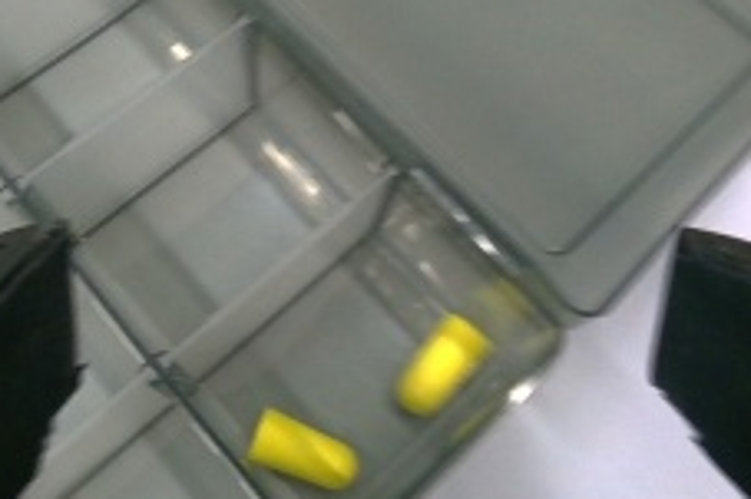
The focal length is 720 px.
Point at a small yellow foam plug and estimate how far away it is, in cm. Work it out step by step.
Position in the image: (296, 451)
Endpoints: (255, 430), (352, 479)
Size in pixels = √((352 - 255)² + (479 - 430)²) = 109 px
Real size ≈ 2.4 cm
Depth = focal length · real size / size in pixels = 720 · 2.4 / 109 = 15.9 cm
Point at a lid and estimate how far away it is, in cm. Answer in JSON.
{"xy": [560, 31], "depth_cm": 20.5}
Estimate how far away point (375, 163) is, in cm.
19.3
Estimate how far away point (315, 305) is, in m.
0.18
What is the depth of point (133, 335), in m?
0.17
